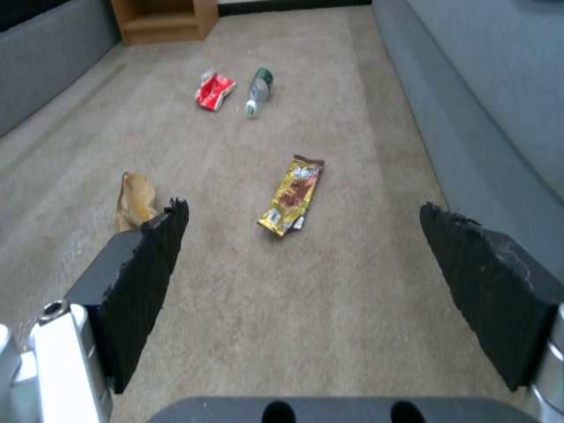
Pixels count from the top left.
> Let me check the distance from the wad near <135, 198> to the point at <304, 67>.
about 71.1 cm
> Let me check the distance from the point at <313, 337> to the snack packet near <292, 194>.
about 24.8 cm
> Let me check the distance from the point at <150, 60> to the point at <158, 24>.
about 19.7 cm
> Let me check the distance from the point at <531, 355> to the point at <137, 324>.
about 10.6 cm
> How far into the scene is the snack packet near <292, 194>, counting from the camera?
about 60.4 cm
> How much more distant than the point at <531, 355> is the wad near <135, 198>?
about 49.9 cm
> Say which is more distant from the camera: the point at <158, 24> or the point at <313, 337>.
the point at <158, 24>
